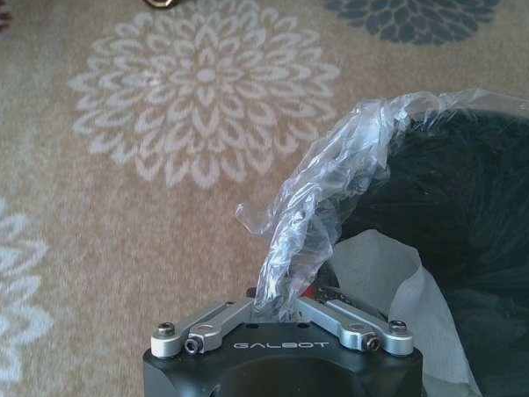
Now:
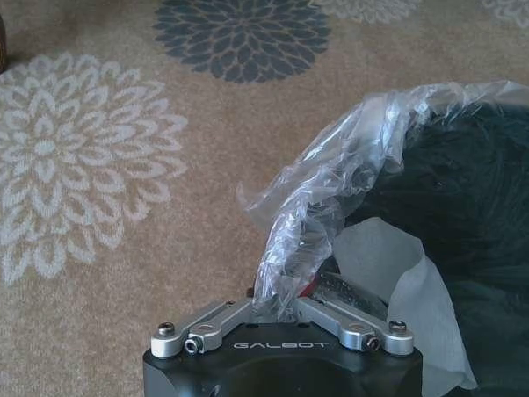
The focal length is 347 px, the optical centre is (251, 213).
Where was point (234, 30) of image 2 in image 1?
out of view
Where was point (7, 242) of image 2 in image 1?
[170, 151]
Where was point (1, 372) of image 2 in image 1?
[159, 258]
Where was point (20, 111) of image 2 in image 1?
[187, 41]
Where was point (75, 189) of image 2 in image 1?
[231, 116]
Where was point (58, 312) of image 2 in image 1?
[209, 218]
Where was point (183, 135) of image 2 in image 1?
[334, 84]
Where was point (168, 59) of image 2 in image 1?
[324, 11]
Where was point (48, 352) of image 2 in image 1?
[199, 251]
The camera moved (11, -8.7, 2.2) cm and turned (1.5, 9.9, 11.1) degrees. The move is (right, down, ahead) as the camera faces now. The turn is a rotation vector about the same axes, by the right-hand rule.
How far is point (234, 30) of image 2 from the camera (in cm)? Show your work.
Match in image 1: out of view, so can't triangulate
Depth by eye ≈ 72.4 cm
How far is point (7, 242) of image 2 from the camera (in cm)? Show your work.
Match in image 1: (170, 151)
Lens distortion: small
Corrected for the turn = (170, 151) rotated by (-1.5, -9.9, -11.1) degrees = (94, 181)
Disparity in x = 94 − 7 = 87 px
Pixels from centre = 94 − 251 = -157 px
Depth = (focal length × move right − pixels from centre × move ahead) / disparity = (347 × 11 − (-157) × 2.2) / 87 = (3817 − (-345.4)) / 87 = 4162.4 / 87 = 47.8 cm
